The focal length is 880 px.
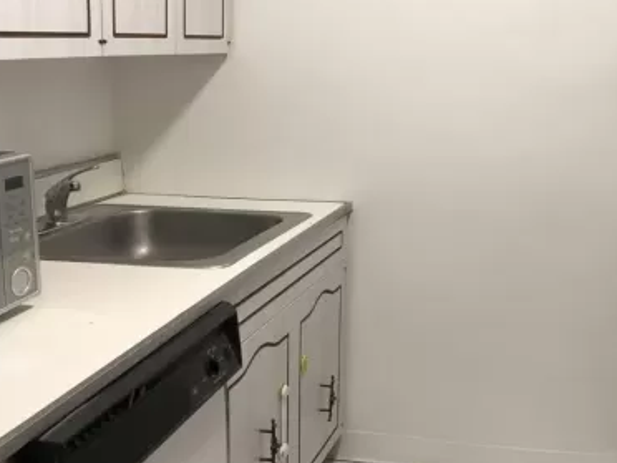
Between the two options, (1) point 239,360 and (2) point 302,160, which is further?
(2) point 302,160

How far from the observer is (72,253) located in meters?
2.36

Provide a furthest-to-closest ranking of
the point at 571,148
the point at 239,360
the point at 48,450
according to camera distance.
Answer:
the point at 571,148 → the point at 239,360 → the point at 48,450

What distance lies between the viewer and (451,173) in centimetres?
273

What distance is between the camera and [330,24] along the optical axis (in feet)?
8.97

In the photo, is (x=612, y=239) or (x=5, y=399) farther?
(x=612, y=239)

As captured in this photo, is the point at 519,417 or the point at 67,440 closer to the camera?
the point at 67,440

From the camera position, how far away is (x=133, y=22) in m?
2.20

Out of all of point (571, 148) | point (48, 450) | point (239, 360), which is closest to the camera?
point (48, 450)

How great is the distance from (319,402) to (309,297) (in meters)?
0.38

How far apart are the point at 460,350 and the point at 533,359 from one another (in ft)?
0.78

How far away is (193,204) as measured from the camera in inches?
111

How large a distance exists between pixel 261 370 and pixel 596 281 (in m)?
1.14

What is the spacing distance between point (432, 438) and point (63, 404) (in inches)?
72.2

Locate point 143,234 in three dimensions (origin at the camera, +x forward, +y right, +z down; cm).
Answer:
(273, -49, 1)

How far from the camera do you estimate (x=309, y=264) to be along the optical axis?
2.48 metres

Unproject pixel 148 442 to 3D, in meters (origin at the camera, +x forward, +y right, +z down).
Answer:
(1.55, -0.27, 0.36)

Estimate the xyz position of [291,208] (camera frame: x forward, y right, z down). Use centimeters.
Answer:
(275, -5, -7)

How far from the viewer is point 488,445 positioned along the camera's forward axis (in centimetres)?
289

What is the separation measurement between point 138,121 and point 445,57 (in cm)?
103

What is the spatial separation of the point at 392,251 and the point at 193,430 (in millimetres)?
1201

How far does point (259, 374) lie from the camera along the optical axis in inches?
85.0

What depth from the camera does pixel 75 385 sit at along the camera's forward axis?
1367mm
